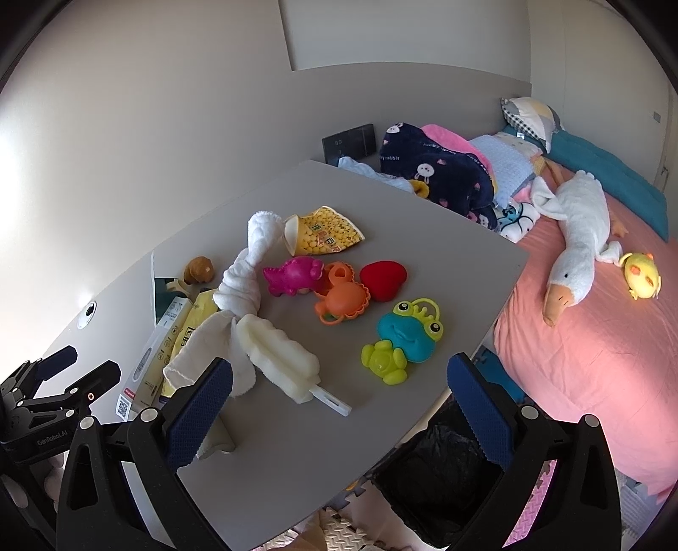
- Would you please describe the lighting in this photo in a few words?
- Bright indoors, with glare at the left.
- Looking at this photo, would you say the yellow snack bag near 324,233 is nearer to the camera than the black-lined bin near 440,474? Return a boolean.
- true
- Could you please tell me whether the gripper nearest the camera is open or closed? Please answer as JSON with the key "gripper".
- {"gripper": "open"}
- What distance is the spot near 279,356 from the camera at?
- Roughly 7.5 inches from the viewpoint.
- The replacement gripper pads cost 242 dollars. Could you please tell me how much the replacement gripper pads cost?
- The replacement gripper pads cost 242 dollars.
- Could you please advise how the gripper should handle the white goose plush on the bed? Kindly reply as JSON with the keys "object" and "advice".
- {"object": "white goose plush", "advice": "Grasp it gently around the body, as it is soft and will squash, and lift slowly so its floppy neck does not catch on anything."}
